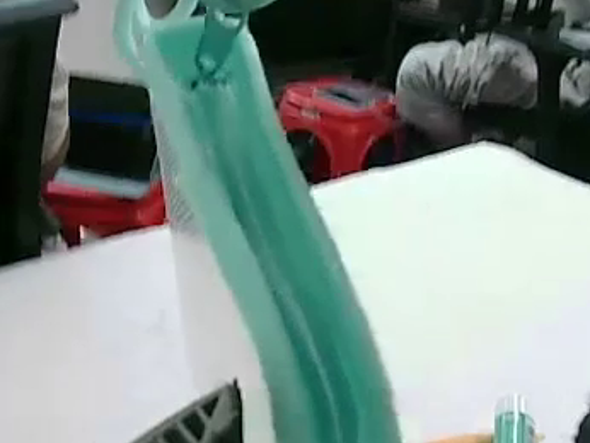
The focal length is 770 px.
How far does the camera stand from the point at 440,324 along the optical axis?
1.618 feet

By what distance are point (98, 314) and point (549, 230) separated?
34.7 centimetres

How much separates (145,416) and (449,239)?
0.284 m

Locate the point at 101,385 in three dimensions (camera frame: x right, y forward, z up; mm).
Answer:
(-112, 441, -95)

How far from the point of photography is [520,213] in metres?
0.631

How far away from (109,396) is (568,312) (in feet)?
0.966

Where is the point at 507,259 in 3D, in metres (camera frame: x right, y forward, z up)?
(0.155, 0.564, -0.028)

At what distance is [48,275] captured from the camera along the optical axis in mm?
553

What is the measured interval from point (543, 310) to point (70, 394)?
0.302 m

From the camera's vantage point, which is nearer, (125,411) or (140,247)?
(125,411)

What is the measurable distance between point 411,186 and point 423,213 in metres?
0.054

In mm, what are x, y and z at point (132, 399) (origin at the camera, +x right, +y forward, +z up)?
(-92, 430, -101)

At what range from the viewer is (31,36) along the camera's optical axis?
23.05 inches

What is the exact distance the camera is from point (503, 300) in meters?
0.516

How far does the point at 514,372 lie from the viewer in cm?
44.8

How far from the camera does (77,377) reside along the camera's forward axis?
0.450 metres

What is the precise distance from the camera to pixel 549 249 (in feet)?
1.889

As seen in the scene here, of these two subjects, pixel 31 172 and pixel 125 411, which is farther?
pixel 31 172

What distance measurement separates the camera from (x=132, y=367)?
45.7 cm

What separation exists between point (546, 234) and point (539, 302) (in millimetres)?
100
